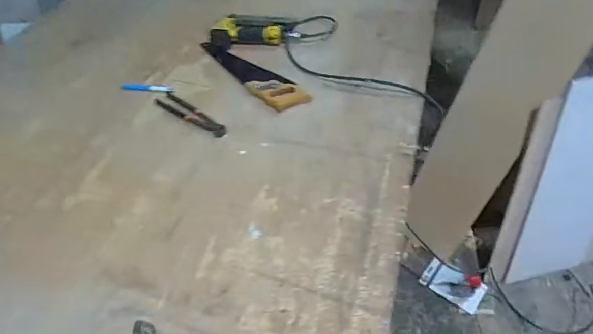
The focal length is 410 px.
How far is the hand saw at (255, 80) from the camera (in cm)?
105.9
